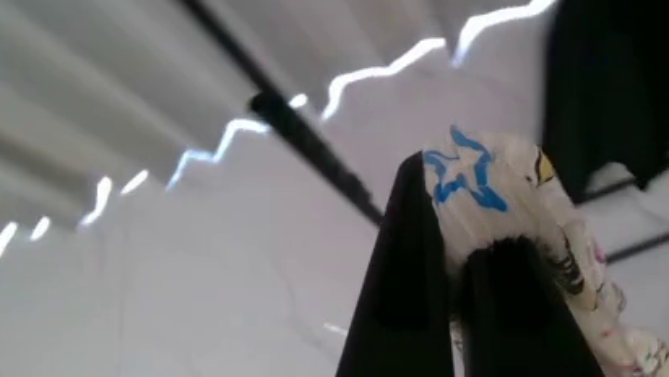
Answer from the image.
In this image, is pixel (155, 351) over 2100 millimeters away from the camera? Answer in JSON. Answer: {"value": false}
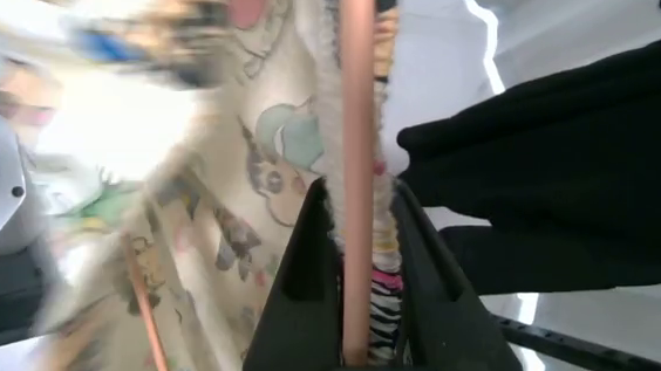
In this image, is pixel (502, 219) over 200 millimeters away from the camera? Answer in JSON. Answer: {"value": true}
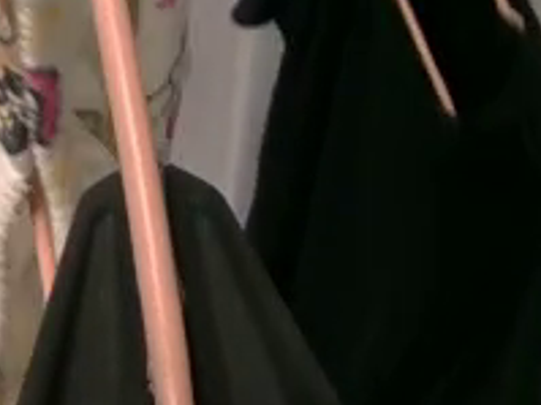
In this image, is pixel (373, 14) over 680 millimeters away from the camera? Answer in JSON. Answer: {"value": false}
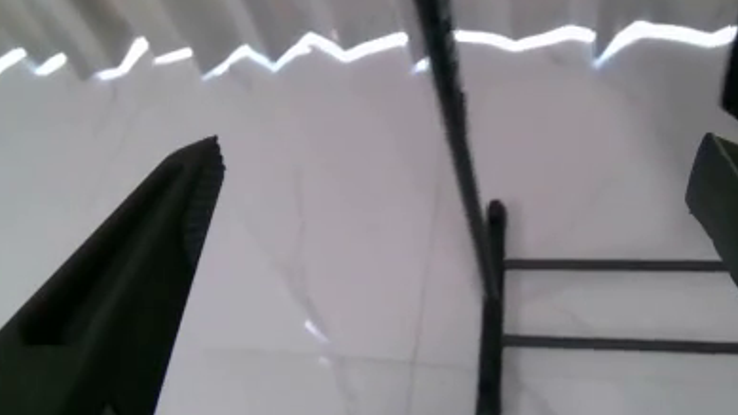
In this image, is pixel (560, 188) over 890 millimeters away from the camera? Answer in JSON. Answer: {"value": true}
